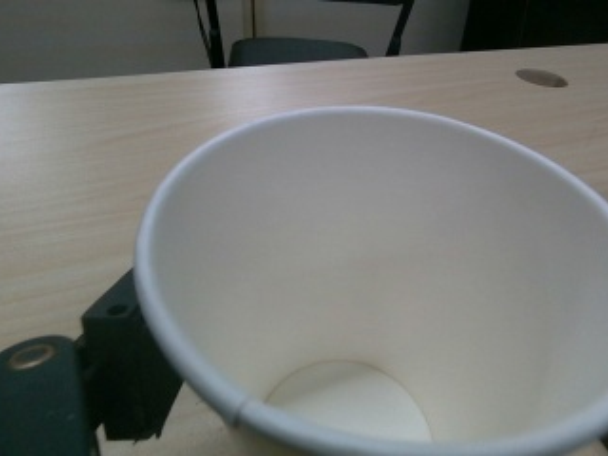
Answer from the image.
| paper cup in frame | True. |
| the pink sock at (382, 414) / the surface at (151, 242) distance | Not in this picture. |
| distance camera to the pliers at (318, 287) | No pliers visible. |
